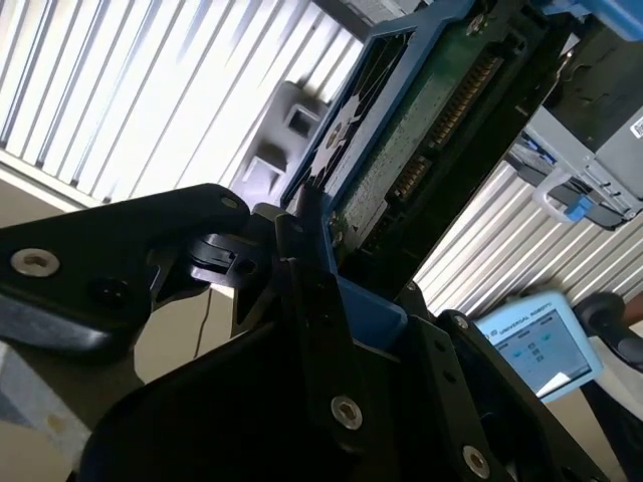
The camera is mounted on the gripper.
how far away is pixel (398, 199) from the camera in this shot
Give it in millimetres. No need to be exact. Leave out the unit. 117
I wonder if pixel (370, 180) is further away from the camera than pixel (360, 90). nope
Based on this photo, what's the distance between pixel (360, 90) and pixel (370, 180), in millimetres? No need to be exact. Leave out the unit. 72
